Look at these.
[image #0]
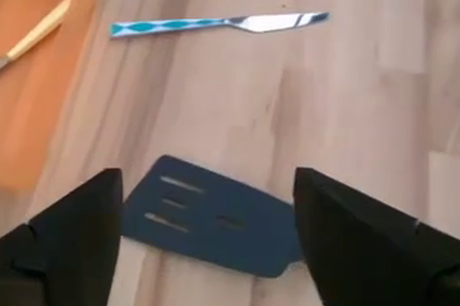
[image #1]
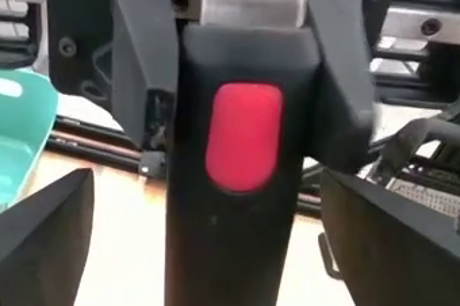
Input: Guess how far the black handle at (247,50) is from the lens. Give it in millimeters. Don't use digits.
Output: seventy-one millimetres
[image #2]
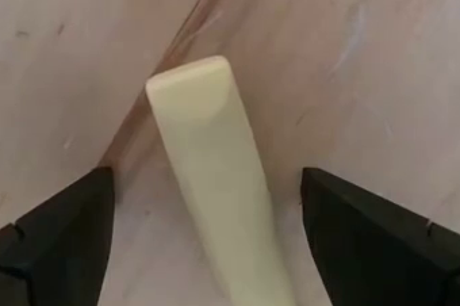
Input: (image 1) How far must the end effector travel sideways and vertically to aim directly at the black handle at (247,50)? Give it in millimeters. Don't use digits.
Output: two millimetres right; forty-one millimetres up
